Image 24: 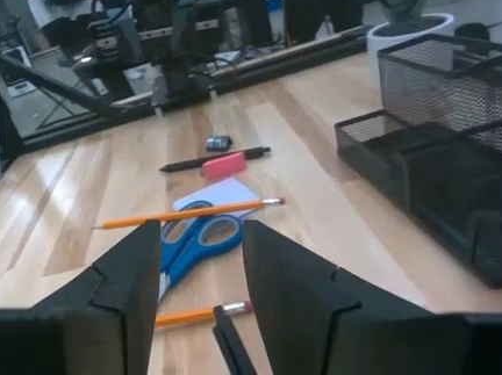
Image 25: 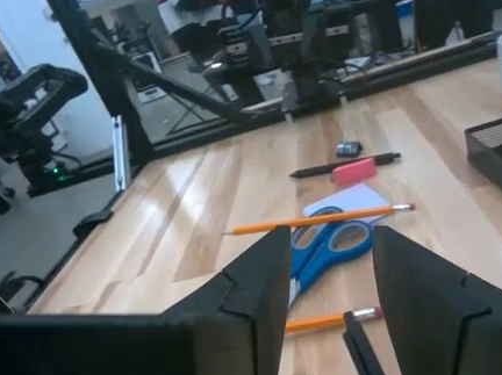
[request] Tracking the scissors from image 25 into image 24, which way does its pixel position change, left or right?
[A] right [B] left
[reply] B
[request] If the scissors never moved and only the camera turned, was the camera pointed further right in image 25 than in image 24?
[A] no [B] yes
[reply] A
